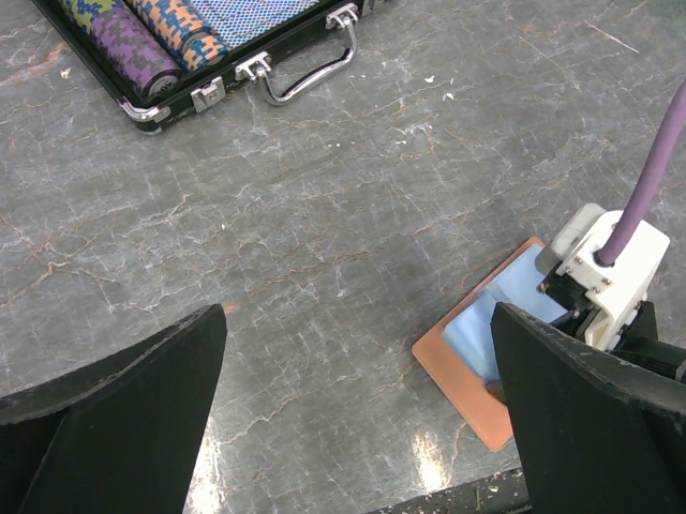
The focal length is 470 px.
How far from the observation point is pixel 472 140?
0.428 m

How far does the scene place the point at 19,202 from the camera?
1.161 ft

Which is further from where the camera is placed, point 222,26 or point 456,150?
point 456,150

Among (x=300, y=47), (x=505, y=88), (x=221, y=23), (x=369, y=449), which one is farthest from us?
(x=505, y=88)

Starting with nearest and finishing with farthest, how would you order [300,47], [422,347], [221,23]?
[422,347], [221,23], [300,47]

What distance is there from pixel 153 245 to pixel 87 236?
0.048 meters

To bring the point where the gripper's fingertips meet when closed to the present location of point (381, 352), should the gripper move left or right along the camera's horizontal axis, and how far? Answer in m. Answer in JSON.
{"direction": "right", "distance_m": 0.025}

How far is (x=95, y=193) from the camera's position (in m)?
0.364

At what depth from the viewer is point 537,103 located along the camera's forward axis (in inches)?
17.81

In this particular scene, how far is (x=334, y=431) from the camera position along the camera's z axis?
34.1 cm

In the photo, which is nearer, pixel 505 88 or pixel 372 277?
pixel 372 277

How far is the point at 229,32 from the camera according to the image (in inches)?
15.26

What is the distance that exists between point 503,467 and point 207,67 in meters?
0.383

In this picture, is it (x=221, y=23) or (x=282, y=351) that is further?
(x=221, y=23)

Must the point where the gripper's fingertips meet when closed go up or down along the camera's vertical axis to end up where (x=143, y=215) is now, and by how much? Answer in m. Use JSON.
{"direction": "up", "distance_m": 0.051}

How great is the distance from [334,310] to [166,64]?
22.4cm

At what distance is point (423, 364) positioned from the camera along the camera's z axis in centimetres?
36.3

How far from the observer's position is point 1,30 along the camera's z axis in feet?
1.278

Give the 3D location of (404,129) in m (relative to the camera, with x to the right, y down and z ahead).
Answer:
(0.057, -0.117, 0.421)

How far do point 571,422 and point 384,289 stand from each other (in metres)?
0.285

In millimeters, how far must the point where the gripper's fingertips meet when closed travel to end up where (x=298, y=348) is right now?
214

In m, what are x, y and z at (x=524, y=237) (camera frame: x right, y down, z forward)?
(0.163, -0.018, 0.409)

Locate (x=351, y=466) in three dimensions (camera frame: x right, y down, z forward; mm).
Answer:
(6, 152, 336)

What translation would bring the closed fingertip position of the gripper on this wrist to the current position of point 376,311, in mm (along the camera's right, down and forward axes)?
(22, 24, 221)

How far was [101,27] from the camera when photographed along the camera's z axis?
13.98 inches

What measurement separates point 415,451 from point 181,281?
218mm

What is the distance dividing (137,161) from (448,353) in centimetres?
29.1
